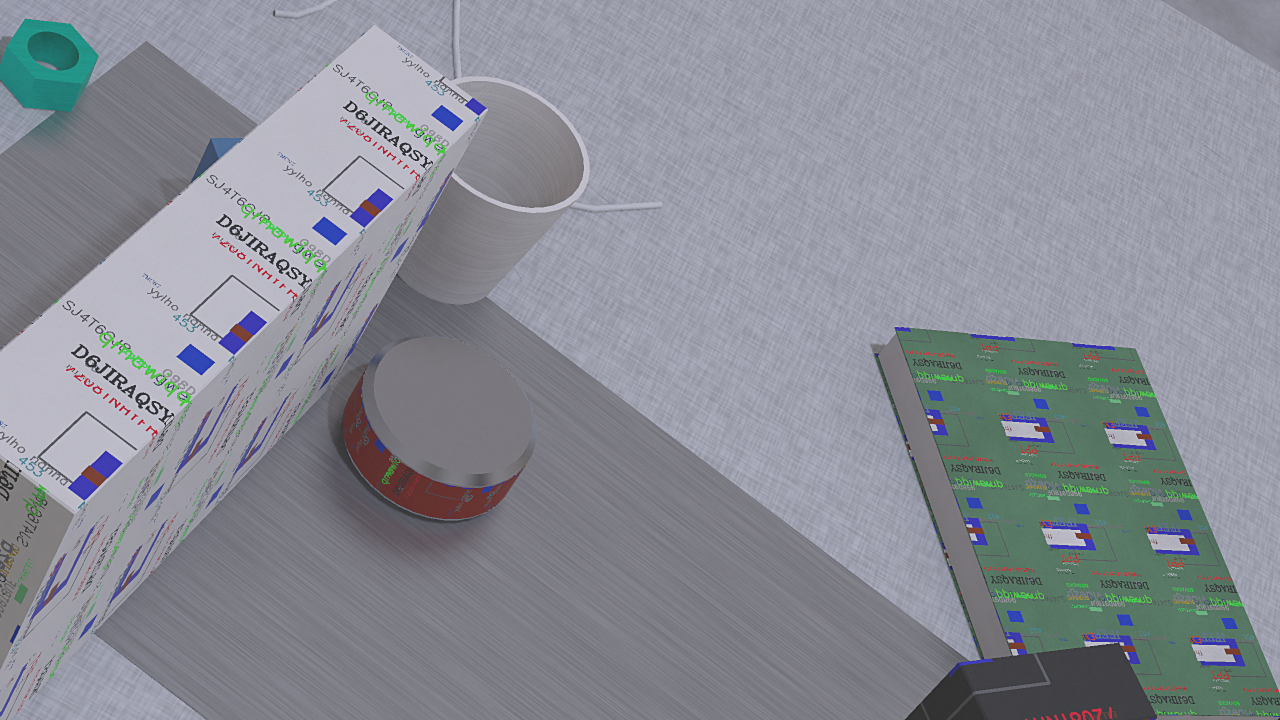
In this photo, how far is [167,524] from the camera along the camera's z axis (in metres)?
1.096

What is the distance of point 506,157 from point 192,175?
15.2 centimetres

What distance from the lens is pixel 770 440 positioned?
1351 millimetres

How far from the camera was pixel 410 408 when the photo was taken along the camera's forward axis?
3.986 feet

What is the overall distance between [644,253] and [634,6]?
7.41 inches

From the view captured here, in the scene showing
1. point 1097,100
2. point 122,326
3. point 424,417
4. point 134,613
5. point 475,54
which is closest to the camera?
point 122,326

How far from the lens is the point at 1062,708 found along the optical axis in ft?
3.507

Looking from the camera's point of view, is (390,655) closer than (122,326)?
No

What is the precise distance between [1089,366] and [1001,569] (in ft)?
0.564

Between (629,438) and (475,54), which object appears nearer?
(629,438)

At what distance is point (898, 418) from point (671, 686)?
0.240 meters

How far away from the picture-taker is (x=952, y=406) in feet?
4.551

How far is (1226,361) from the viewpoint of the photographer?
154.7cm

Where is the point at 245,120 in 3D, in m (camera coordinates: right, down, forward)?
(-0.194, -0.118, 1.333)

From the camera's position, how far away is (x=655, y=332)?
1.364 metres

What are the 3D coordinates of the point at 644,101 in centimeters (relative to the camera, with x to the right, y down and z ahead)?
(0.2, -14.0, 147.1)

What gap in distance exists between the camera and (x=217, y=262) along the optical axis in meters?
1.006

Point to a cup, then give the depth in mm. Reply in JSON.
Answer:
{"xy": [507, 170], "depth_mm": 1327}
